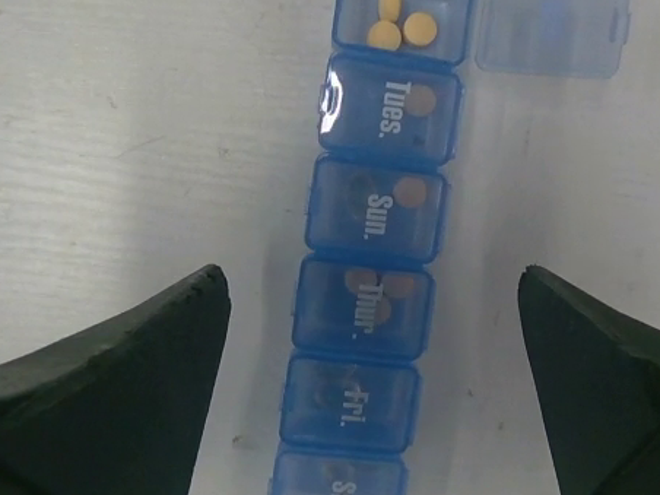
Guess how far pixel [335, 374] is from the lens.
6.5 in
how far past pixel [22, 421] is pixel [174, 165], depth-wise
4.3 in
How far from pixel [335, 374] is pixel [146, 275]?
2.6 in
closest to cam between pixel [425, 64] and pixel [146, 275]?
Pixel [425, 64]
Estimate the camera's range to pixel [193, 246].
7.1 in
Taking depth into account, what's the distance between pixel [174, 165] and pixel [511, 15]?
4.6 in
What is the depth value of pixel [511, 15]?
6.8 in
